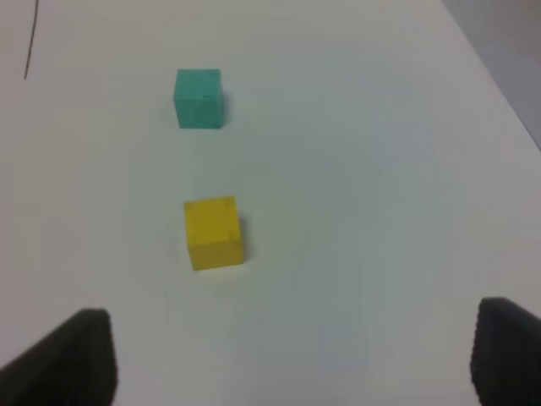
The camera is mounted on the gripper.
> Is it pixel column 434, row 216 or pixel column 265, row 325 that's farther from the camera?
Pixel column 434, row 216.
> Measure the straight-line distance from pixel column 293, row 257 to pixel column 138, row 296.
Around 12.3 cm.
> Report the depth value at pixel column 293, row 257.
Around 40.5 cm.
